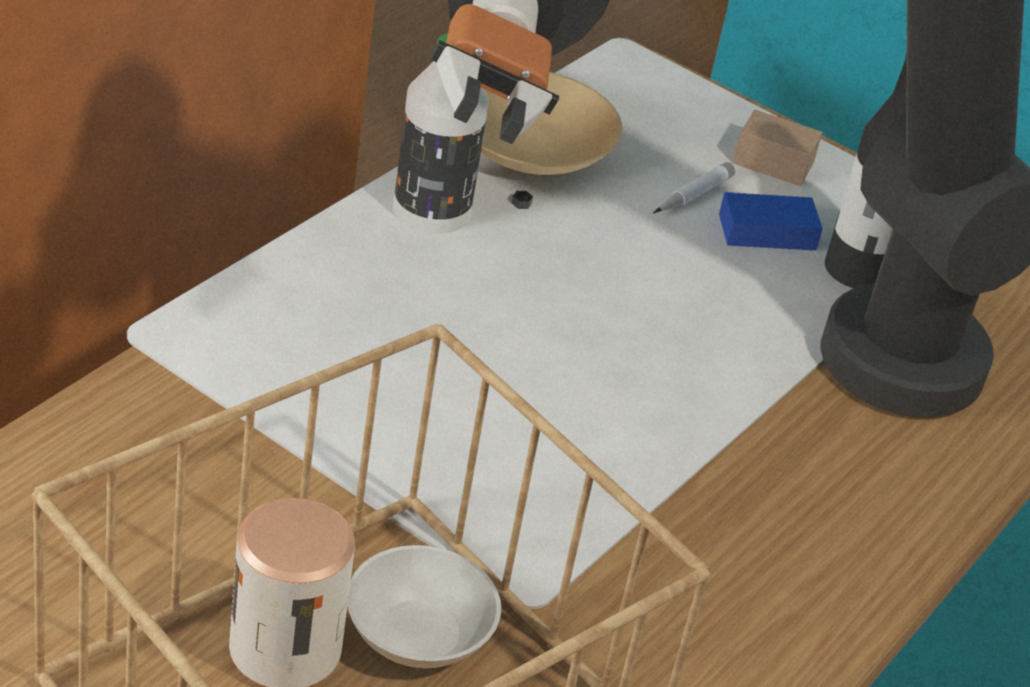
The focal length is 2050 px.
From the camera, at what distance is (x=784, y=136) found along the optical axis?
186.3 cm

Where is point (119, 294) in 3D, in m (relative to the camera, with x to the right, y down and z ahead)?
(-0.408, -0.051, 2.110)

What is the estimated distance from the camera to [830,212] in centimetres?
184.3

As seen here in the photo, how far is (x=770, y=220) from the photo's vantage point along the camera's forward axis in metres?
1.777

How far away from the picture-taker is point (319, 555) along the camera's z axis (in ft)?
4.201

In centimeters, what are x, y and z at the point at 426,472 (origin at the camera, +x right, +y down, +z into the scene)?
(-6.5, 9.5, 151.1)

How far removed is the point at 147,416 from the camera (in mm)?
1520

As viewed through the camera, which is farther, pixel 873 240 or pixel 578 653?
pixel 873 240

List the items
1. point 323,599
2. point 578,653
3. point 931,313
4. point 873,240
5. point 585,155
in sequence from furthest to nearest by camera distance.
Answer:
point 585,155, point 873,240, point 931,313, point 323,599, point 578,653

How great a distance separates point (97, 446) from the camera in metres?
1.488

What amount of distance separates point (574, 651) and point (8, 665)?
393 millimetres

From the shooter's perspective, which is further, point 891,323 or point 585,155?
point 585,155

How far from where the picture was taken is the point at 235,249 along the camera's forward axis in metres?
2.252

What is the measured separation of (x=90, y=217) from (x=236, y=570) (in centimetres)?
79.2

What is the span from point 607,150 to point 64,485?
73.6 centimetres

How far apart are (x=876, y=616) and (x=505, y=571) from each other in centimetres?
27.5

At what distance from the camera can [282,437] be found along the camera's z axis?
1.518 meters
